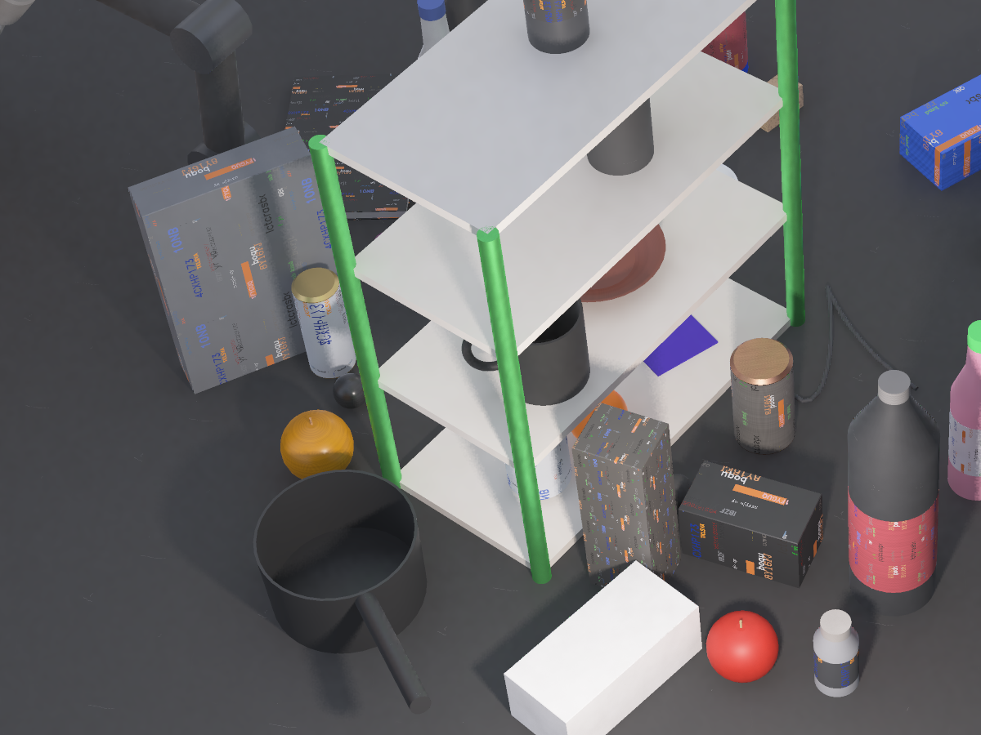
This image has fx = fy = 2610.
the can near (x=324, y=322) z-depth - 2.86m
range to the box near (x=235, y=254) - 2.82m
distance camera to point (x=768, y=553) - 2.65m
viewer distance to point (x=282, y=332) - 2.93m
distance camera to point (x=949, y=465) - 2.72m
